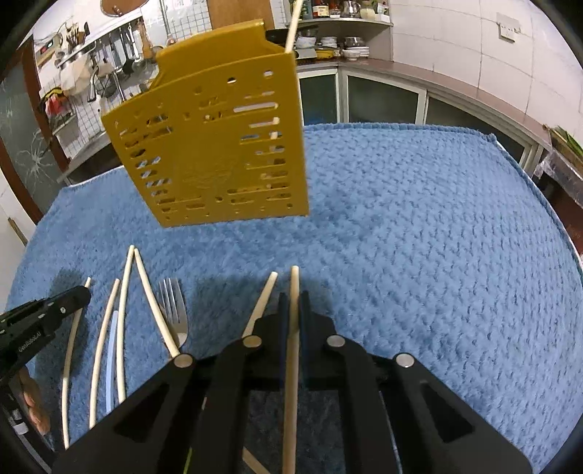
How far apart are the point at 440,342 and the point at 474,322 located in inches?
1.35

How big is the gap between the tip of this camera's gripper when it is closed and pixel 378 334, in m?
0.056

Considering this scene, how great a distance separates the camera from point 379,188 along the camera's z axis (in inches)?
7.97

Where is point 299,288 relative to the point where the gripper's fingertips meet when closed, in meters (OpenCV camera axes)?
(0.004, -0.004, 0.017)

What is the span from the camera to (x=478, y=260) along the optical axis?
0.139 m

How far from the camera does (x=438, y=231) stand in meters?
0.162

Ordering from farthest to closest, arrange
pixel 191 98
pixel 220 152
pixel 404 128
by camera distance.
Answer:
1. pixel 404 128
2. pixel 220 152
3. pixel 191 98

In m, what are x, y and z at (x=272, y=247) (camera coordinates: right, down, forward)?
(-0.015, 0.006, 0.171)

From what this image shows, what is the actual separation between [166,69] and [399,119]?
3.422 ft

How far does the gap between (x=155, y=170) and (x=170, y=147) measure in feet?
0.102

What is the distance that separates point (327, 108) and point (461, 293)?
127.2cm

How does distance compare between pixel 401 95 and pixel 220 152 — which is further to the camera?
pixel 401 95

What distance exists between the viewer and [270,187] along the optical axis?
0.554 feet

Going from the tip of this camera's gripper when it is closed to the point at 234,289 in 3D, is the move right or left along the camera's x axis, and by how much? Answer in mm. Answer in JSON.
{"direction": "left", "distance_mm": 41}

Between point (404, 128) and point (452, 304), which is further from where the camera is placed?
point (404, 128)

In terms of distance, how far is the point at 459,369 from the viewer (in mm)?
93

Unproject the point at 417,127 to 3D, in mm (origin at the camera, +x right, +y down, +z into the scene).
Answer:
(199, -179, 285)

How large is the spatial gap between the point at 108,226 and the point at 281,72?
27.1 centimetres

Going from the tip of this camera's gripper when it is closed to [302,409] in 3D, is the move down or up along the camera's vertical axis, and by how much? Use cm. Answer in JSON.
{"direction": "down", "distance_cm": 5.6}

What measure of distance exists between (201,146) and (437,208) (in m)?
0.208

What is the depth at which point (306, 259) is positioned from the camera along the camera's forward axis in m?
0.160

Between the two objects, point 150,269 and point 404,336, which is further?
point 150,269

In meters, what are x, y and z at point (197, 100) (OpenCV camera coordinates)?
(-0.059, -0.087, 0.112)

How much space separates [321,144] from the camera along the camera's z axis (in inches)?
10.52

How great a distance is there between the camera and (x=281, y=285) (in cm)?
14.9

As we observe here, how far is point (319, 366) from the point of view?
6.4 centimetres

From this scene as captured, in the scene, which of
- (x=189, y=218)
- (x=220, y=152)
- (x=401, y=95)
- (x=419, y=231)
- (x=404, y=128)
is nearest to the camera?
(x=220, y=152)
